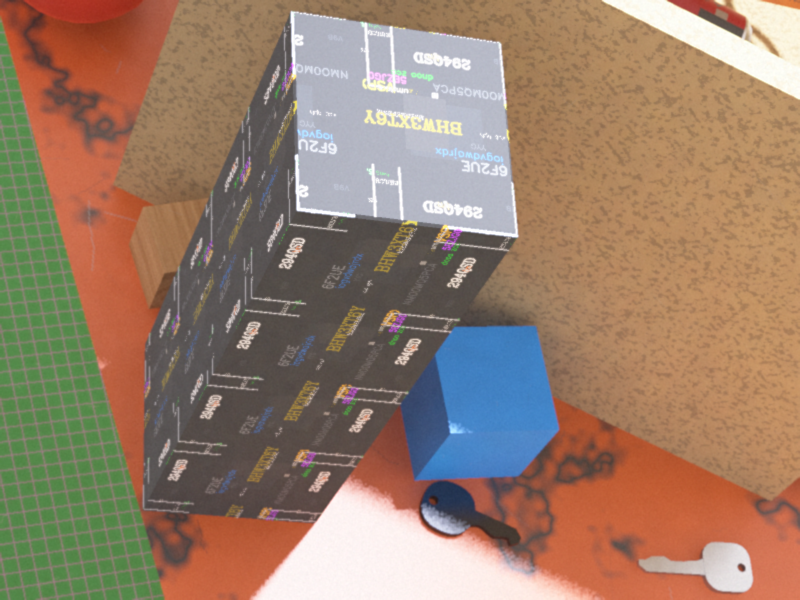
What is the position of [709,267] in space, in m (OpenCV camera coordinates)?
(0.112, -0.012, 0.738)

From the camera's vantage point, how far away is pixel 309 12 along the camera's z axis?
27.56 inches

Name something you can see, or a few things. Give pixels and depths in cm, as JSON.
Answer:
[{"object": "box", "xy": [325, 266], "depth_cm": 60.4}, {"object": "cube", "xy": [480, 405], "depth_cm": 77.2}]

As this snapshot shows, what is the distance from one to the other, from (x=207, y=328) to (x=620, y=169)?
0.15m

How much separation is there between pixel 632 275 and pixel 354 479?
13.5cm

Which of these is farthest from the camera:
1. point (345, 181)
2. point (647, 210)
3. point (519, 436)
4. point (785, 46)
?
point (785, 46)

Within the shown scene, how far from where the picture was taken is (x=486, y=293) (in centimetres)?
79.6

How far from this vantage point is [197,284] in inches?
27.65

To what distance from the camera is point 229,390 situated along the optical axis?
673 mm

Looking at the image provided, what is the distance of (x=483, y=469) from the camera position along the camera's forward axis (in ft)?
2.63

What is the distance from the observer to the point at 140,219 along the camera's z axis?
79.1cm

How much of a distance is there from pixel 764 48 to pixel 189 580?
39.6 centimetres

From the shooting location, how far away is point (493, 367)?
2.565 ft

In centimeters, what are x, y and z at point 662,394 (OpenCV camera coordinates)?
(10.4, 3.8, 81.1)

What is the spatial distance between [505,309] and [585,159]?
104 mm

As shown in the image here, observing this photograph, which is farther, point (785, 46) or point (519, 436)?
point (785, 46)

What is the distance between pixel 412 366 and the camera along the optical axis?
2.179 feet

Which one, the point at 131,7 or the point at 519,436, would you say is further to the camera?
the point at 131,7
